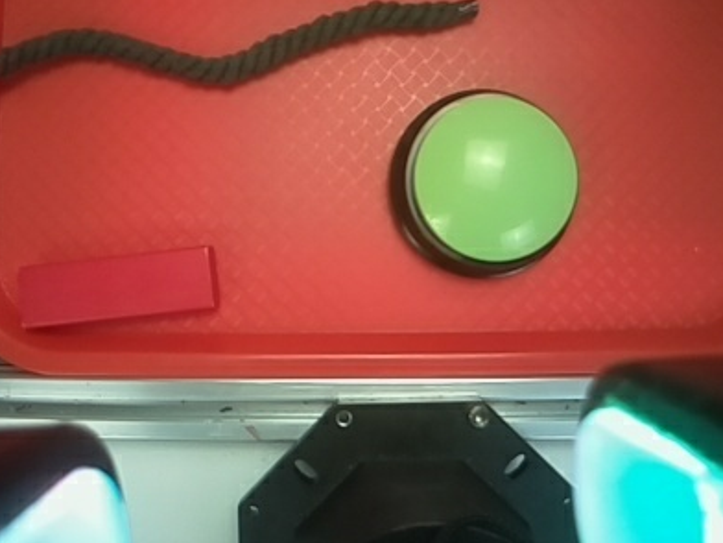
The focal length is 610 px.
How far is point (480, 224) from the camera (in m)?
0.26
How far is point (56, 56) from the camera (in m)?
0.29
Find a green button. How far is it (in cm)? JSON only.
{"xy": [491, 181], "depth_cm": 25.8}
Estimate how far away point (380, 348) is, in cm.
28.3
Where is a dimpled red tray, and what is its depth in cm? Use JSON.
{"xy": [664, 12], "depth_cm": 29.5}
